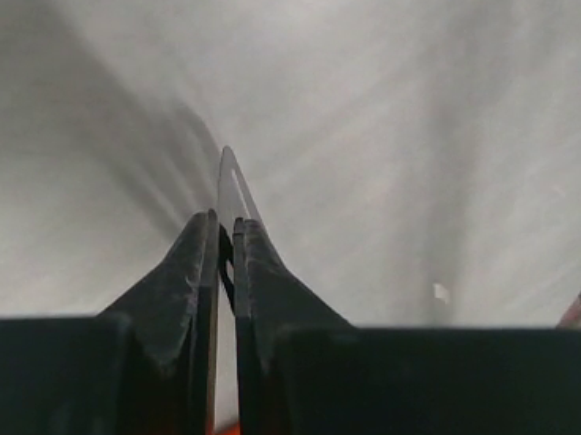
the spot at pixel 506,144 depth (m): 0.22
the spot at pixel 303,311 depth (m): 0.09
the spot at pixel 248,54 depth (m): 0.16
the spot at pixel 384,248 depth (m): 0.23
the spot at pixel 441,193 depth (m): 0.22
